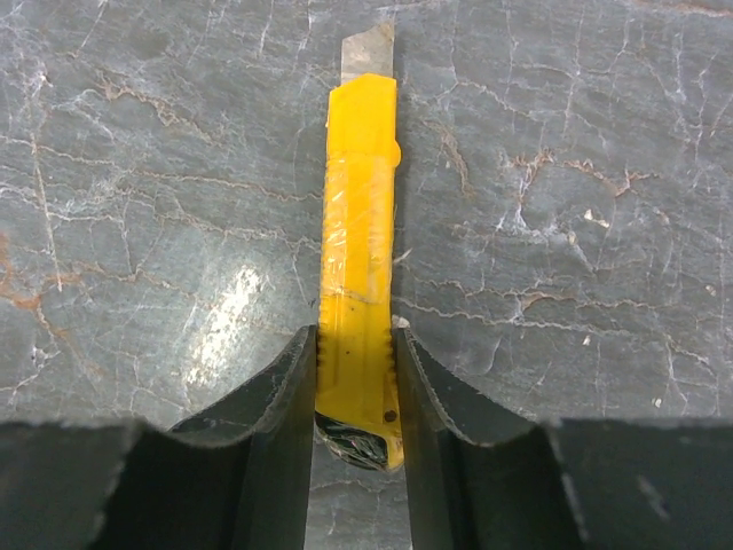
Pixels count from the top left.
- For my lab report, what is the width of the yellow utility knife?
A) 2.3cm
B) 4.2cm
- A)
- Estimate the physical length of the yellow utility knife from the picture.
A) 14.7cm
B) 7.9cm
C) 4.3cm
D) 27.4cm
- A)
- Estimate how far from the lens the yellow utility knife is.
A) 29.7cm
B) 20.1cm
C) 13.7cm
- C)
